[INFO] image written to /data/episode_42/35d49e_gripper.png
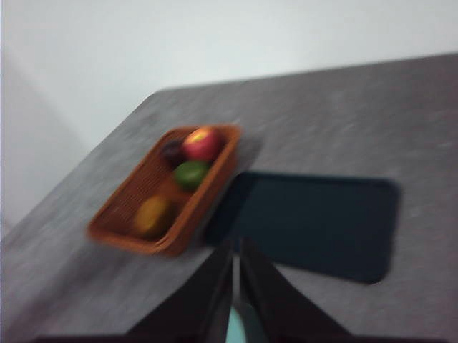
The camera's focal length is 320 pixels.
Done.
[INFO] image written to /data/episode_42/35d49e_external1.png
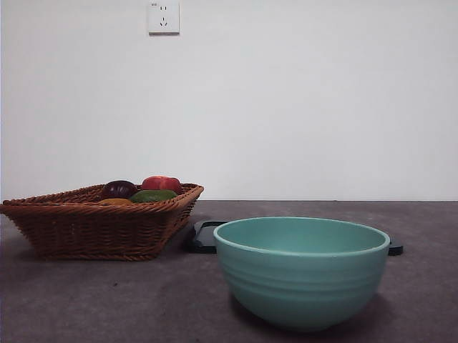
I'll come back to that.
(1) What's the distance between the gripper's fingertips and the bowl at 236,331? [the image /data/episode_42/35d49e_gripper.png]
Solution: 10 inches
